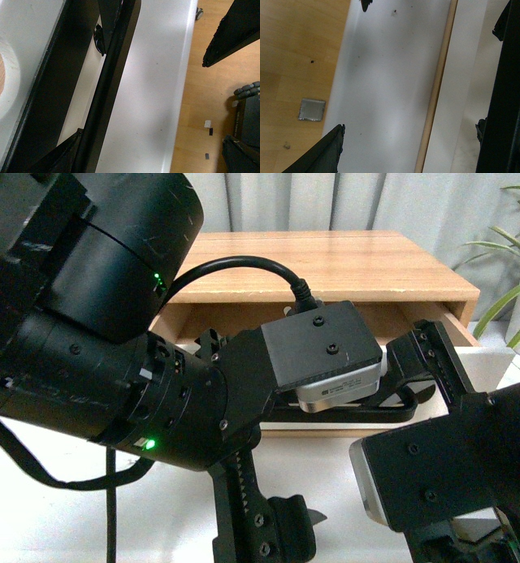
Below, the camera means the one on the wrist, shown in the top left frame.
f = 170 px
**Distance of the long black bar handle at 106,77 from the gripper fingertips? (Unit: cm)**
4.2cm.

